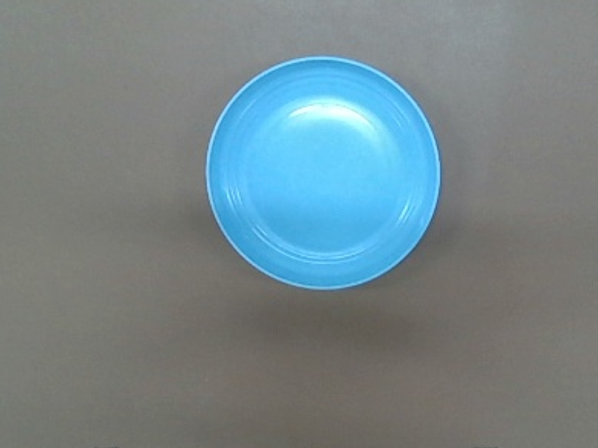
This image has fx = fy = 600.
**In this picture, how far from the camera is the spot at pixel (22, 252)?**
0.568 m.

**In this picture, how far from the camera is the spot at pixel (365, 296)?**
0.545 m.

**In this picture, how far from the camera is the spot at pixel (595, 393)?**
0.542 m.

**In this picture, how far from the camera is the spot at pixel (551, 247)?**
0.520 m.

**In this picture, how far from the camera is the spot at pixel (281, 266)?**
0.529 m.

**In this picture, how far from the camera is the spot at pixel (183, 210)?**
0.545 m.

